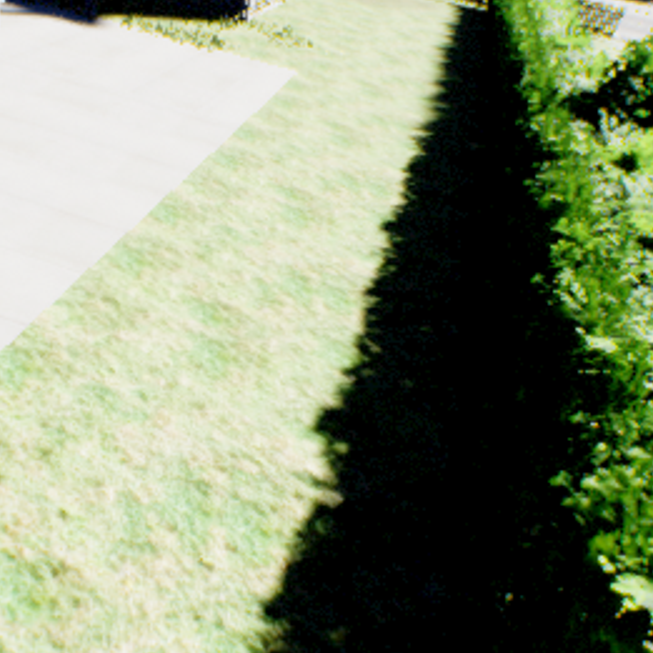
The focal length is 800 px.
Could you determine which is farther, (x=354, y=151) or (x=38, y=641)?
(x=354, y=151)

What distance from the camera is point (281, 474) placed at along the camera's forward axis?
6640mm

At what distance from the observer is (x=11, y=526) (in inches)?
210

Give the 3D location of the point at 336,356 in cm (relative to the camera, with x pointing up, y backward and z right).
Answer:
(-30, -843, 4)

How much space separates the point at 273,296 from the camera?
9153 mm

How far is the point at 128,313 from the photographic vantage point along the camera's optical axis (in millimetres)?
8010

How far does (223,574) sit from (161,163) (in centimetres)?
759

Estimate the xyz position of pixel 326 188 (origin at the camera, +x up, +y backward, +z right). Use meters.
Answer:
(2.14, -12.51, -0.08)

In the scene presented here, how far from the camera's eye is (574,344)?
5.79 meters

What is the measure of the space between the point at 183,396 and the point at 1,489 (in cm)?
197

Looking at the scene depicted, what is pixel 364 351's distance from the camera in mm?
8667

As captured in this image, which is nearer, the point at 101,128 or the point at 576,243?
the point at 576,243

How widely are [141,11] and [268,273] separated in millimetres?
13523

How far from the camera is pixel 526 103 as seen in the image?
1268 centimetres

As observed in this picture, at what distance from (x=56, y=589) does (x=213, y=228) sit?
19.7 ft

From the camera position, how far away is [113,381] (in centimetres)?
701

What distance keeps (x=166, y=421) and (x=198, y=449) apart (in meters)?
0.41

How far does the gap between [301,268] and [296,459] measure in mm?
3589

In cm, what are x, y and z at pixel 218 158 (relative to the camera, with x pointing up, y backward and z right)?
(266, -1246, -176)

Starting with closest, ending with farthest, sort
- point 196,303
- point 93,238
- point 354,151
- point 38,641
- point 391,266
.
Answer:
1. point 38,641
2. point 196,303
3. point 93,238
4. point 391,266
5. point 354,151

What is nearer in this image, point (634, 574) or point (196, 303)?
point (634, 574)

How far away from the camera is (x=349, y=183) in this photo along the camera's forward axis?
1295cm

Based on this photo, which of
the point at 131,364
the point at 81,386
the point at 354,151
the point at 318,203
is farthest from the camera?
the point at 354,151
